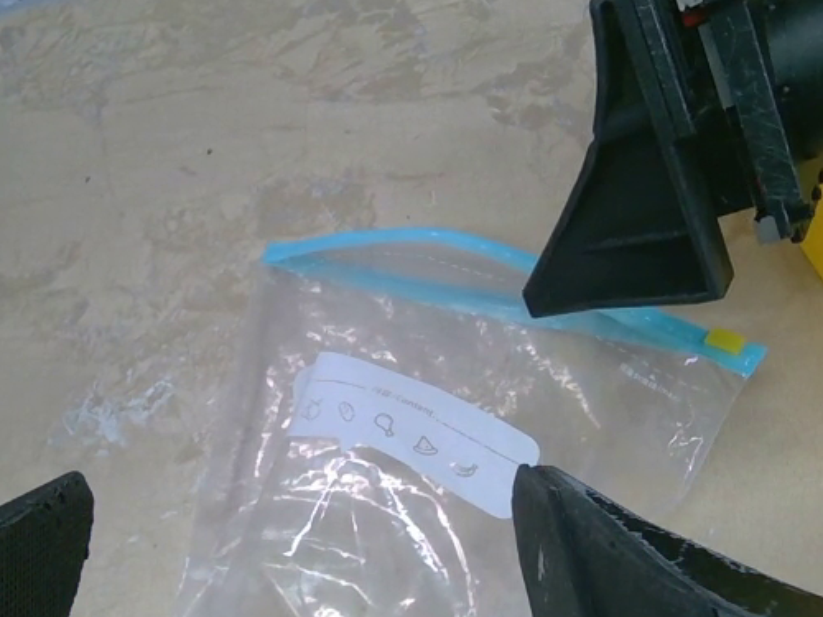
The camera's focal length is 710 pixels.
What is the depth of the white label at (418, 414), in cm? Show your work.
Physical size ≈ 4.2 cm
Edge pixels: (401, 460), (430, 385)
Size in pixels = √((430 − 401)² + (460 − 385)²) = 80 px
Distance = focal length × physical size ÷ size in pixels = 710 × 4.2 ÷ 80 = 37.3 cm
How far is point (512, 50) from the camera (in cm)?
43.9
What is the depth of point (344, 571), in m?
0.347
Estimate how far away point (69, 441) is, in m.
0.398
